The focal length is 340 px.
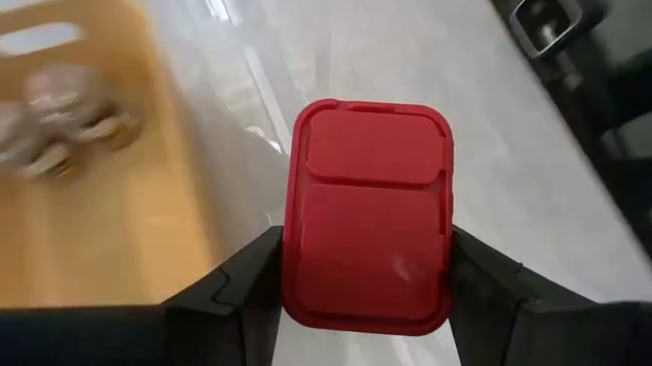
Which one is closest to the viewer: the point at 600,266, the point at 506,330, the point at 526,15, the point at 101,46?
the point at 506,330

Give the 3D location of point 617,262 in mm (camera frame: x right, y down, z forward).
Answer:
(204, 56, 229)

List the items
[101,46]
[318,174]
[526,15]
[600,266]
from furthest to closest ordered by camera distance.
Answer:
[526,15] > [600,266] > [101,46] > [318,174]

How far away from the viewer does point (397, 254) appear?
8.4 centimetres

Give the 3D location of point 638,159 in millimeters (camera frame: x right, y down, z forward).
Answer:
(231, -18, 244)

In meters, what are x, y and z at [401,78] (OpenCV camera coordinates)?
(0.059, -0.081, 0.259)

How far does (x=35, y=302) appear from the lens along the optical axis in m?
0.209

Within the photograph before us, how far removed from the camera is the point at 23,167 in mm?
194

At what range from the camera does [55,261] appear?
0.216 m

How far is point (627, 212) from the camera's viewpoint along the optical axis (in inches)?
9.35

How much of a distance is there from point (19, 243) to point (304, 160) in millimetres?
233

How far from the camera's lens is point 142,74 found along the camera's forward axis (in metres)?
0.224

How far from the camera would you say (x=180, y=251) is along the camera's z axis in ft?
0.720

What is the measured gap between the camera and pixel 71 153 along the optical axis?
22.1cm

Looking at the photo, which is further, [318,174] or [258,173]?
[258,173]

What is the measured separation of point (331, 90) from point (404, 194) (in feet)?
0.604

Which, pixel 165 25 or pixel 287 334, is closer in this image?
pixel 287 334

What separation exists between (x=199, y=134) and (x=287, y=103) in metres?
0.068

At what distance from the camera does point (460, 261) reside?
0.269 feet

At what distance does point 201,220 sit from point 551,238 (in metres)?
0.243

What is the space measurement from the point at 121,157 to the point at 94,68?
0.059 m

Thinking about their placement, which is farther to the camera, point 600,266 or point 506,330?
point 600,266
